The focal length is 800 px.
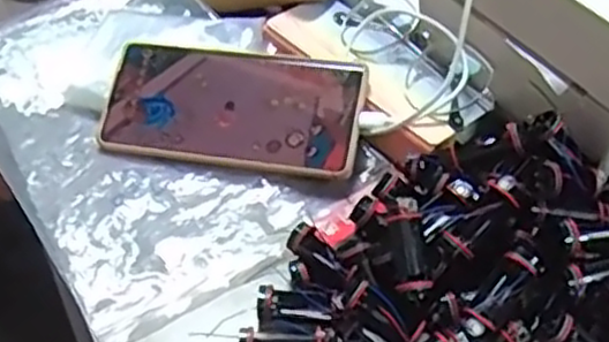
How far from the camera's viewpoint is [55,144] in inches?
20.13

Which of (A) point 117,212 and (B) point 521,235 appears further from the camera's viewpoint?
(A) point 117,212

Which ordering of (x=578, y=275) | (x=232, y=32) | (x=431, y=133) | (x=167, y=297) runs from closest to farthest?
(x=578, y=275), (x=167, y=297), (x=431, y=133), (x=232, y=32)

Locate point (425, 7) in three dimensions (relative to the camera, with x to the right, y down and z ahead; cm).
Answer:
(7.8, -10.6, 51.6)

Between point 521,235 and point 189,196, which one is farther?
point 189,196

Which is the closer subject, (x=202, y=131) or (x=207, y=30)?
(x=202, y=131)

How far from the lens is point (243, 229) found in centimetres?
45.6

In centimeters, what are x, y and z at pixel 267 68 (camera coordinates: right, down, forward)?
(-2.3, -6.4, 49.6)

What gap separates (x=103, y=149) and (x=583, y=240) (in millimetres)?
295

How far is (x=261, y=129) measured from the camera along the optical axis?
1.590ft

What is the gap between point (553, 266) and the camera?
378 millimetres

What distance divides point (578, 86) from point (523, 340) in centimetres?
13.9

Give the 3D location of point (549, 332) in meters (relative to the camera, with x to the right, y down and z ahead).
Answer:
(0.111, 0.073, 0.362)

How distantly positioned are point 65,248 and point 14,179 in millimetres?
73

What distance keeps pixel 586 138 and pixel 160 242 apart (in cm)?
23.9

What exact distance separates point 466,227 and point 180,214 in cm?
16.8

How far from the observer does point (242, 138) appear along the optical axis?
1.595ft

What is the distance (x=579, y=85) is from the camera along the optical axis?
41.7 centimetres

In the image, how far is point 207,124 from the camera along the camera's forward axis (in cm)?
49.3

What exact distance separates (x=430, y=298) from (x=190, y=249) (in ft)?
0.452

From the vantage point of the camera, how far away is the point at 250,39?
21.01 inches

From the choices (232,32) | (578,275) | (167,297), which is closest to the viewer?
(578,275)

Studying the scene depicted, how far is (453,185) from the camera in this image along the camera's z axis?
419 millimetres
